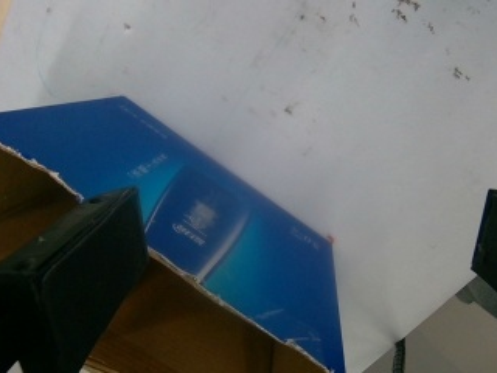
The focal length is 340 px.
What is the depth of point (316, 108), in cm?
29.9
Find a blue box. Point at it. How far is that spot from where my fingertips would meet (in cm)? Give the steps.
Where the fingertips would meet: at (304, 209), depth ≈ 11.4 cm
Blue box: at (222, 237), depth ≈ 22.5 cm
Forward = object depth - fingertip depth = 22.5 - 11.4 = 11.1 cm
Right of the fingertips ≈ -4.5 cm
Down from the fingertips ≈ 2.6 cm
Straight-line distance = √(forward² + right² + down²) = √(11.1² + (-4.5)² + 2.6²) = 12.3 cm
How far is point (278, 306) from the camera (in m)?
0.205
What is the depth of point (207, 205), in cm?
24.4
